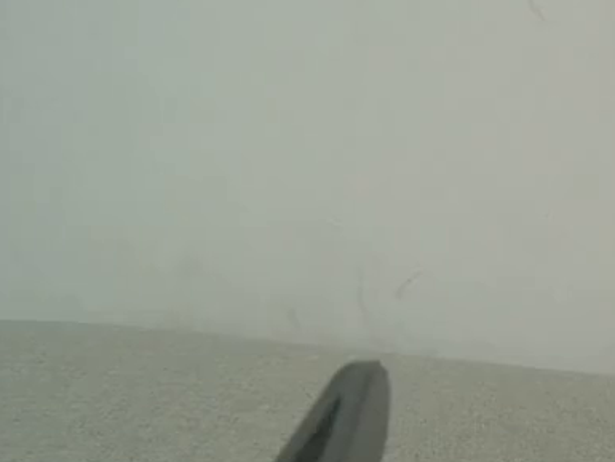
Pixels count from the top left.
What's the distance from my viewpoint to the surface at (366,18)? I need it in inches. Tell me briefly.
=> The estimated depth of the surface at (366,18) from the camera is 23.5 inches.
how far away is the surface at (408,267) from the camera in this shot
I need it in inches. Tell me briefly.
=> The surface at (408,267) is at a depth of 25.7 inches.
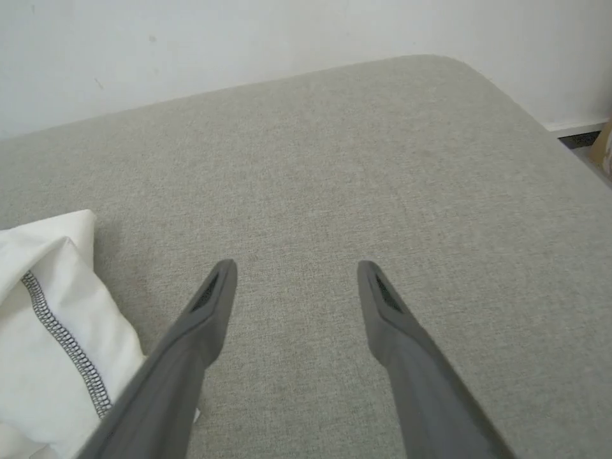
What's the distance from my viewpoint to the surface at (210,240)? I need it in inches. Tell me briefly.
=> The estimated depth of the surface at (210,240) from the camera is 9.4 inches.
how far away is the surface at (302,310) from the camera in this shot
I need it in inches. Tell me briefly.
=> The surface at (302,310) is at a depth of 8.0 inches.
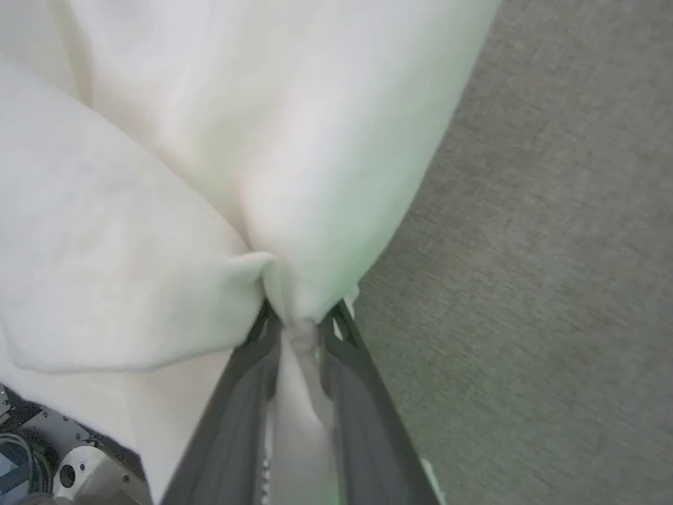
What's the distance from my viewpoint to the surface at (515,99)? I need it in inches. Tell me briefly.
=> The estimated depth of the surface at (515,99) from the camera is 4.7 inches.
how far away is the surface at (463,381) from the camera in this shot
I need it in inches. Tell me briefly.
=> The surface at (463,381) is at a depth of 4.8 inches.
